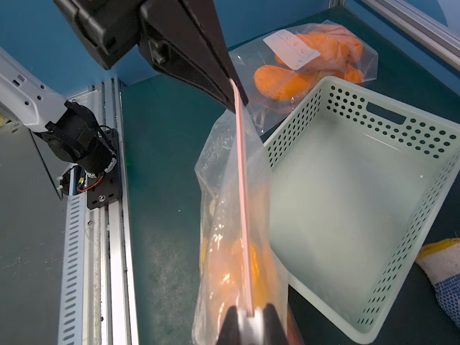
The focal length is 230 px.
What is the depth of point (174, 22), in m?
0.128
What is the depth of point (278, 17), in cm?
69.9
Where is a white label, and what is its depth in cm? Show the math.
Pixel: (288, 46)
Endpoints: (280, 58), (300, 39)
Size in pixels = sqrt((300 - 280)^2 + (58 - 39)^2) = 28 px
Actual size ≈ 6.1 cm
Distance from the camera = focal length * actual size / size in pixels = 230 * 6.1 / 28 = 50.1 cm
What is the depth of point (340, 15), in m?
0.693
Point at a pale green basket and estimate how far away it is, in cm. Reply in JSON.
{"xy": [367, 158], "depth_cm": 44.2}
